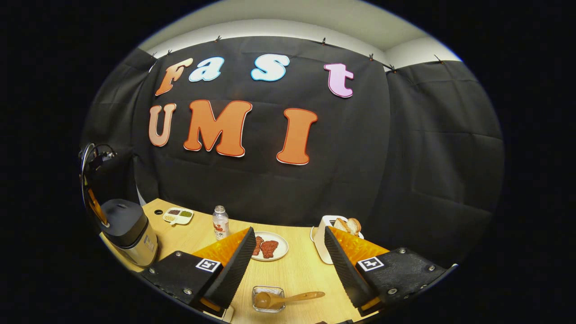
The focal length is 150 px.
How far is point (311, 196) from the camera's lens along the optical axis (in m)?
0.730

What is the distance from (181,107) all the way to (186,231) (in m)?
0.728

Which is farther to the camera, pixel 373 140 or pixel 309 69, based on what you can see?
pixel 373 140

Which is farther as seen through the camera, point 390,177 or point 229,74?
point 390,177

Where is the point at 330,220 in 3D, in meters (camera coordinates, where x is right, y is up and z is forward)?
(0.168, -0.252, 0.524)

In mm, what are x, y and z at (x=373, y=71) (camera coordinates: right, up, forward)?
(577, 725, 652)

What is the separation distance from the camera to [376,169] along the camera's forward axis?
0.740 meters

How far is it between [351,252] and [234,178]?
67.6 cm

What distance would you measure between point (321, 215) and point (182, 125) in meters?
0.955

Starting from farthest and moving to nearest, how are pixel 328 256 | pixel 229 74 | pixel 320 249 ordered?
1. pixel 229 74
2. pixel 320 249
3. pixel 328 256

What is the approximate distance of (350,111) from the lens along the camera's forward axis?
2.217 feet

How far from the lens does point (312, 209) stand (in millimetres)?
744

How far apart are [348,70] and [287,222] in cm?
107.1

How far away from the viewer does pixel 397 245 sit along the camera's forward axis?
1.658 feet

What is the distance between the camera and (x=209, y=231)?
1.760 feet

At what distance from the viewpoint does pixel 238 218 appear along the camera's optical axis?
721 mm

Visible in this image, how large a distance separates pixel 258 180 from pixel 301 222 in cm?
36.4

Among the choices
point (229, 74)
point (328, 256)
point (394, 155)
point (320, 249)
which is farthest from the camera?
point (394, 155)

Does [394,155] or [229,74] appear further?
[394,155]

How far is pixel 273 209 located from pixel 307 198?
7.50 inches

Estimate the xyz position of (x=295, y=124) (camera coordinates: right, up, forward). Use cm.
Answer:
(3.0, 21.5, 66.0)

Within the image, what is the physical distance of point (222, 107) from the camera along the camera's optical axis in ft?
2.001

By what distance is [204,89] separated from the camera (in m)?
0.576
